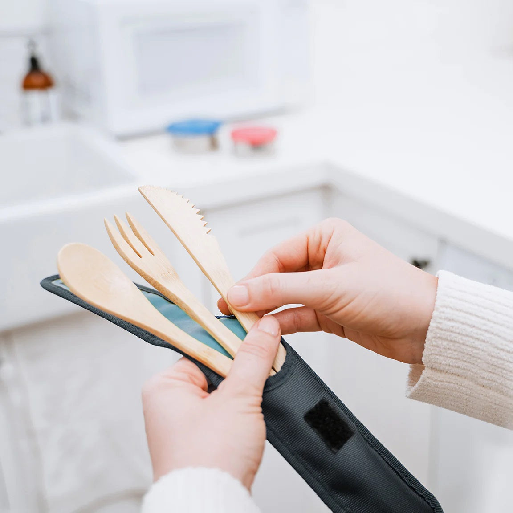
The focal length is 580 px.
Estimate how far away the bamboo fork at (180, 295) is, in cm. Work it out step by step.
Edges: (114, 220), (235, 355)
Actual size across the line of sight ≈ 16.1 cm
Apparent size = √((235 - 114)² + (355 - 220)²) = 181 px
Depth = focal length · actual size / apparent size = 580 · 16.1 / 181 = 51.6 cm
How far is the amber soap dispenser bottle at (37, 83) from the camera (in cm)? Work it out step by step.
Edges: (32, 40), (37, 125)
Actual size across the line of sight ≈ 16.9 cm
Apparent size = √((37 - 32)² + (125 - 40)²) = 85 px
Depth = focal length · actual size / apparent size = 580 · 16.9 / 85 = 115.3 cm
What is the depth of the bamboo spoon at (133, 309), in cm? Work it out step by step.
Edges: (59, 253), (228, 374)
Actual size across the line of sight ≈ 16.8 cm
Apparent size = √((228 - 59)² + (374 - 253)²) = 208 px
Depth = focal length · actual size / apparent size = 580 · 16.8 / 208 = 46.8 cm
